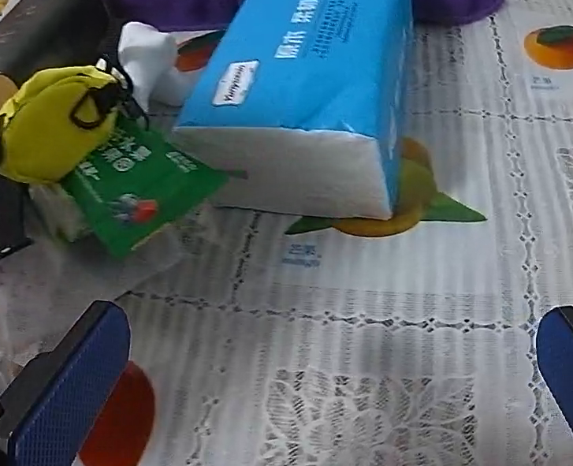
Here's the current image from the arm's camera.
### In this picture, how far from the camera is the surface at (46,188) in cm? A rough figure will do.
21

### Tell me if the surface at (403,349) is nearer to the camera than 26 cm. Yes or no?
yes

### From the camera, how far is the surface at (218,355) in cm? A rough figure will do.
19

### Depth reading at the surface at (132,302) in cm? A rough figure will do.
22

